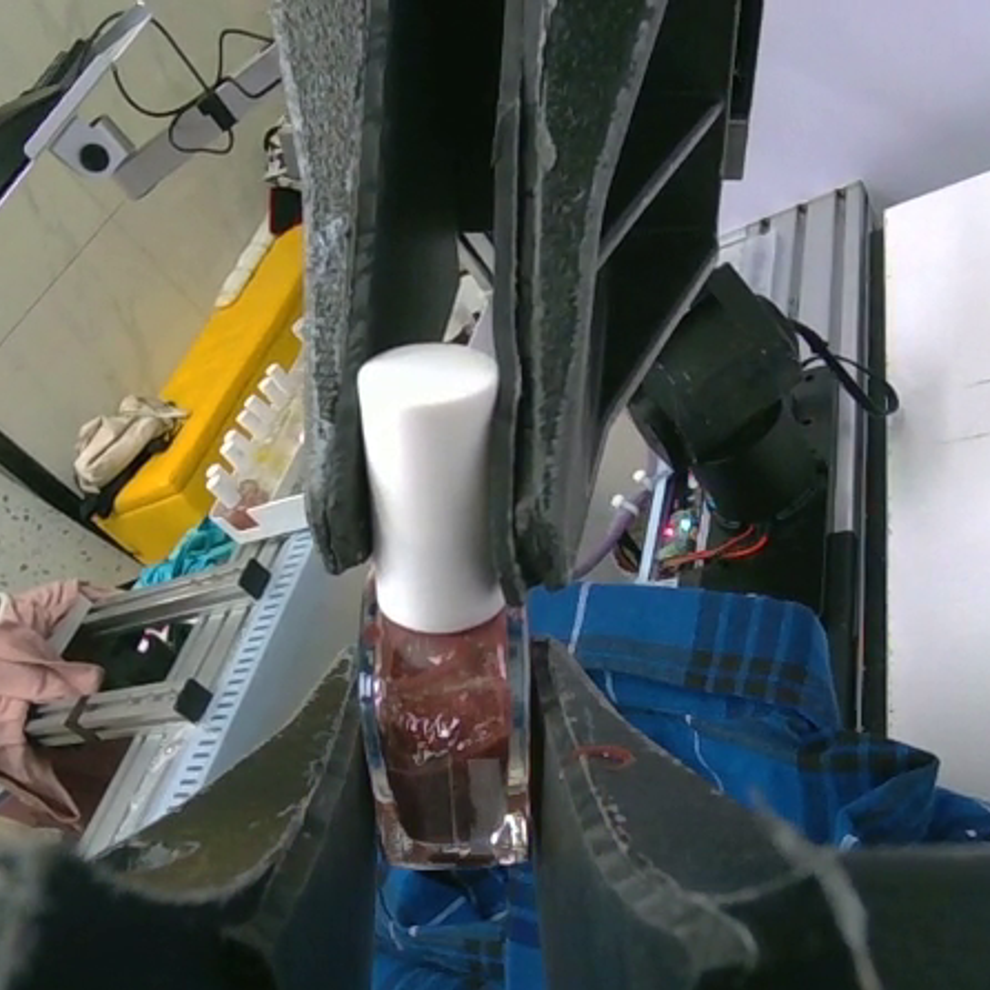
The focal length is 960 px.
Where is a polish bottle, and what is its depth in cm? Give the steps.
Position in the image: (440, 627)
Edge pixels: (365, 607), (507, 604)
Size in the image = √((507 − 365)² + (607 − 604)²) = 142 px
Physical size ≈ 1.8 cm
Depth = focal length × physical size / size in the image = 960 × 1.8 / 142 = 12.2 cm
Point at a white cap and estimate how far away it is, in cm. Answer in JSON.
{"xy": [427, 382], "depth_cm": 9.8}
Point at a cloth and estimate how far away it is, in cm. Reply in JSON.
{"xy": [709, 660], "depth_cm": 30.8}
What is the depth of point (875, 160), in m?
0.70
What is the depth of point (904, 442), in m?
0.52
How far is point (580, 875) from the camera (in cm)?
7.9
